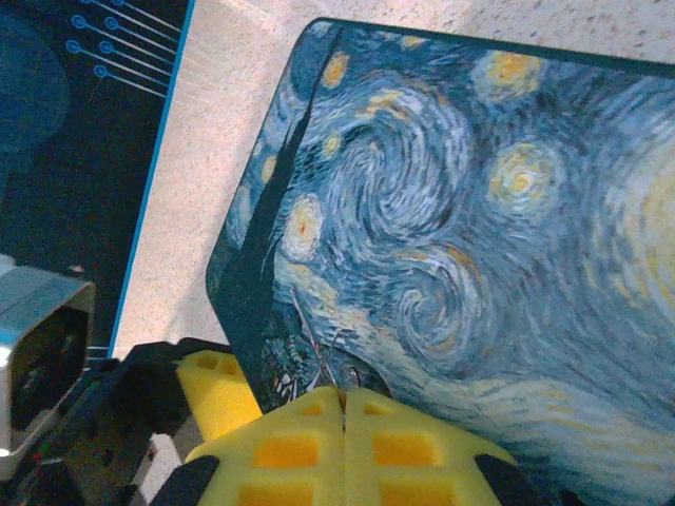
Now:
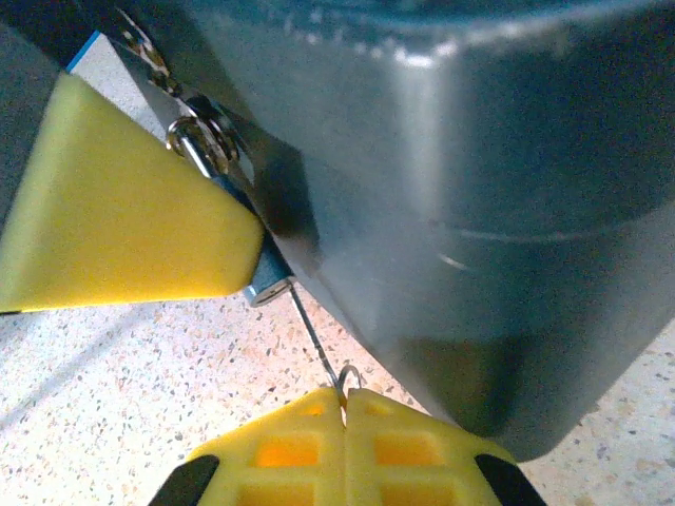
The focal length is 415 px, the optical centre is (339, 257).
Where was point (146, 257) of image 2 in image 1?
out of view
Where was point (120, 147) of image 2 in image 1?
out of view
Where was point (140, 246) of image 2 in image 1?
out of view
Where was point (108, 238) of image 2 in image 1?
out of view
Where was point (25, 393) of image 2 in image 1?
out of view
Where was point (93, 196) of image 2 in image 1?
out of view
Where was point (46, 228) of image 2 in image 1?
out of view
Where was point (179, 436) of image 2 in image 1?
out of view
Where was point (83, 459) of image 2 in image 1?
out of view
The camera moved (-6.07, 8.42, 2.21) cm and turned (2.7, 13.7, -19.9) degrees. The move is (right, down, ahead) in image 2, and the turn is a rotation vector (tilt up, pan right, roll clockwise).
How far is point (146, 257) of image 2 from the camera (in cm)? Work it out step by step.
Match in image 1: out of view, so can't triangulate
Depth ~ 6.5 cm
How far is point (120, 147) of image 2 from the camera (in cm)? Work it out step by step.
Match in image 1: out of view, so can't triangulate
Depth ~ 6.1 cm
